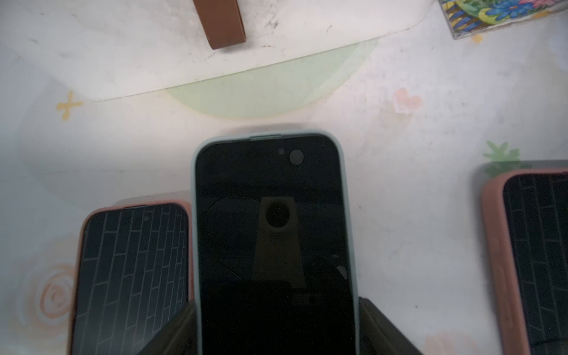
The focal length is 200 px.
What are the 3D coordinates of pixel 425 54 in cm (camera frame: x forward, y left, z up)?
(12.7, -9.5, 8.1)

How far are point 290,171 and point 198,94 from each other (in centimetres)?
9.4

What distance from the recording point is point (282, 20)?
0.112 meters

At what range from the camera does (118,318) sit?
0.108 m

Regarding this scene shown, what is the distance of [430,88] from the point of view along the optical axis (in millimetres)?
122

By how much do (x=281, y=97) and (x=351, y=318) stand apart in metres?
0.124

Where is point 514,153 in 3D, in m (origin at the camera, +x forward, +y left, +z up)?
(0.109, -0.130, 0.019)

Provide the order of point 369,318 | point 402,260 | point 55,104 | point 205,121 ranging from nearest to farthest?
point 369,318
point 402,260
point 205,121
point 55,104

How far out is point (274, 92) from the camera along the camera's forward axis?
13.4cm

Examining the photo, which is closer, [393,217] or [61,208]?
[393,217]

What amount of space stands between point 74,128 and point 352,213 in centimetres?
20.7

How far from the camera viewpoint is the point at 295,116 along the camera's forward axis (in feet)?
0.424

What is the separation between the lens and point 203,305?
0.090 m

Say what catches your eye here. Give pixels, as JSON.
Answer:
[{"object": "pale-cased phone", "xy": [270, 221]}]

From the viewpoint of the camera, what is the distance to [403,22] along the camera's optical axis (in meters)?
0.124

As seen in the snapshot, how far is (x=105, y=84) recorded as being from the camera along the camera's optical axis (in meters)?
0.137

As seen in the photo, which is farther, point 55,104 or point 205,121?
point 55,104

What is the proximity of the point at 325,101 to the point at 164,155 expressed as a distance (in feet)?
0.370
